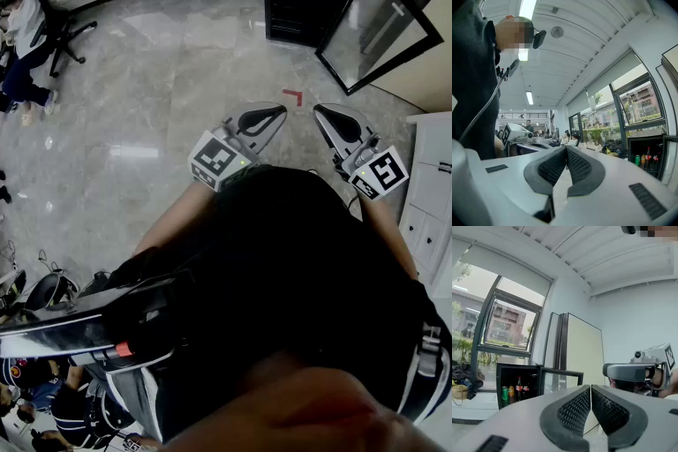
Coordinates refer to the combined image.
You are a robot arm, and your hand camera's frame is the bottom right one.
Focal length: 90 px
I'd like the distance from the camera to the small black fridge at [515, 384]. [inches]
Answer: 32.1 in
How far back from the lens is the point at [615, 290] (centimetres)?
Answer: 155.6 cm
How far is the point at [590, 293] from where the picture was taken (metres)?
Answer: 1.966 m
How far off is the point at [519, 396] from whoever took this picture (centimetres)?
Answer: 78.4 cm
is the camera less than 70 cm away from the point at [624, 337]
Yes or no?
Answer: no
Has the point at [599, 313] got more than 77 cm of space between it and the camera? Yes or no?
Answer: yes
